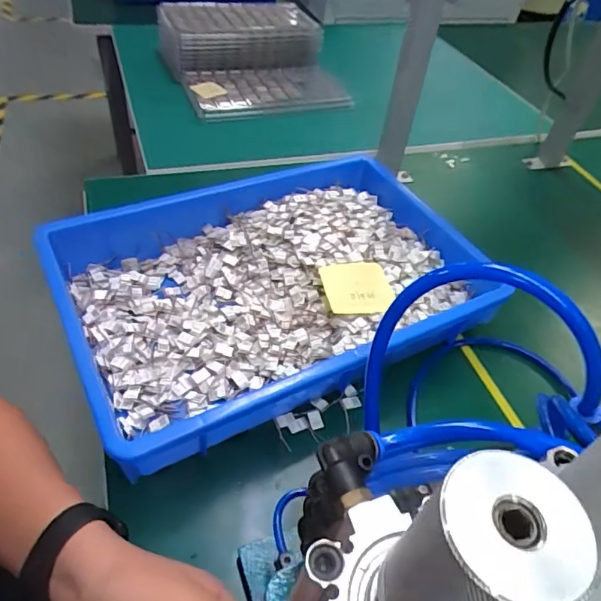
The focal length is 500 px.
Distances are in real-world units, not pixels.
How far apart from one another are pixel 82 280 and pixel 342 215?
32.2 cm

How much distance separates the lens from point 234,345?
1.712 feet

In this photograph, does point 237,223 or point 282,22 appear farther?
point 282,22

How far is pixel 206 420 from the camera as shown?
1.285ft

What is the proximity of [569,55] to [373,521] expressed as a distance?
97.6 cm

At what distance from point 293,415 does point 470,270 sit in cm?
29.9

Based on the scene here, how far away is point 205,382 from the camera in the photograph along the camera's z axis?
49.3cm

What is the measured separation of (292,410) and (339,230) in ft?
0.788

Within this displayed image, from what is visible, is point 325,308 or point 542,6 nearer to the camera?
point 325,308

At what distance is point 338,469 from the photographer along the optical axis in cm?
17.5

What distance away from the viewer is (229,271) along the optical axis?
23.47 inches

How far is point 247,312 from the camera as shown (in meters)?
0.555

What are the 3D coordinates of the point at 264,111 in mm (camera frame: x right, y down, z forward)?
(-66, -352, 924)

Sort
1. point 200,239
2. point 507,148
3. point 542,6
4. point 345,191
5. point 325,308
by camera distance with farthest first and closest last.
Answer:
point 542,6 → point 507,148 → point 345,191 → point 200,239 → point 325,308

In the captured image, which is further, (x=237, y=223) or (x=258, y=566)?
(x=237, y=223)

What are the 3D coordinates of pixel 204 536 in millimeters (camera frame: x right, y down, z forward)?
(-80, 197, 413)

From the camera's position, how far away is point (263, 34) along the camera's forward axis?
3.135 feet

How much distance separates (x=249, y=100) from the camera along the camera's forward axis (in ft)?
3.014

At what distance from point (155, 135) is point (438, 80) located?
790 millimetres

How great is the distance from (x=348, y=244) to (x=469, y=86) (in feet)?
2.977

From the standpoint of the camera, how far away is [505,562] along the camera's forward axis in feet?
0.294

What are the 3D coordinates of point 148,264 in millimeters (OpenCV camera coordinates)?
(-181, -42, 590)

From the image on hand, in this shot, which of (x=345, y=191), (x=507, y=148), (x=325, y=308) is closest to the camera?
(x=325, y=308)
